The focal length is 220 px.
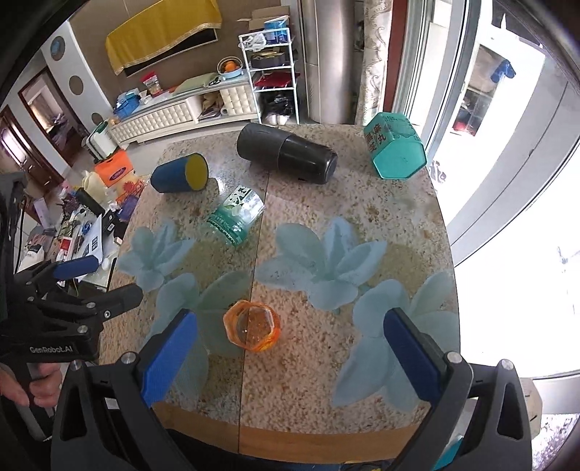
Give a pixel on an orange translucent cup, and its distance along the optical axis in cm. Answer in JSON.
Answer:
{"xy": [252, 331], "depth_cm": 29.1}

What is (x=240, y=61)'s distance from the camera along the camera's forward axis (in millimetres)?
1275

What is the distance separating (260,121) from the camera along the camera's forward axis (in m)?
1.573

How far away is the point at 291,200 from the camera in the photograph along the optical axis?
0.377 m

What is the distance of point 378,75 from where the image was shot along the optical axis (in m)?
1.008

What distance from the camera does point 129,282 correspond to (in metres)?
0.343

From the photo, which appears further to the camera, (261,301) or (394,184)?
(394,184)

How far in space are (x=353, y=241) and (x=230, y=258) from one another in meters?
0.194

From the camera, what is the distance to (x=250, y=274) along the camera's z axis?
328 millimetres

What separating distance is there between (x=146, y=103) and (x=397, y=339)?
8.136 ft

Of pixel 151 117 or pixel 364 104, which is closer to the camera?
pixel 364 104

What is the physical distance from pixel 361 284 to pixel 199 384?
11.11 inches

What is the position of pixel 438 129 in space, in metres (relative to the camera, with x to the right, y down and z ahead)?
(0.688, -0.550, 0.780)

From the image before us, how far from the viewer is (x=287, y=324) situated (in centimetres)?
29.1

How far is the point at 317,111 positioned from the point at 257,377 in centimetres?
170.0

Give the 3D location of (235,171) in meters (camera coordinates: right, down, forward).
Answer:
(-0.116, -0.152, 0.424)

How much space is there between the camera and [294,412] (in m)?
0.237

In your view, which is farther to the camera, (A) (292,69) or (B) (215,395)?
(A) (292,69)

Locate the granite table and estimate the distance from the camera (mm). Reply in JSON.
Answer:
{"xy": [362, 203], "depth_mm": 361}
